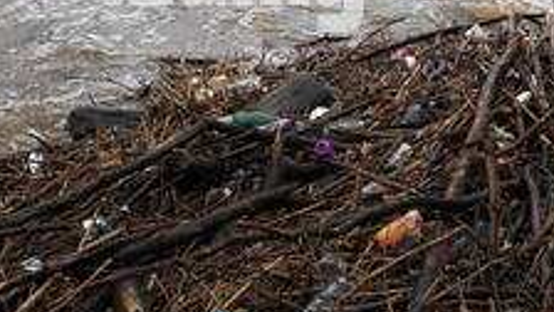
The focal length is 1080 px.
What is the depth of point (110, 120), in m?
3.77
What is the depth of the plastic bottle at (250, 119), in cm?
320.1
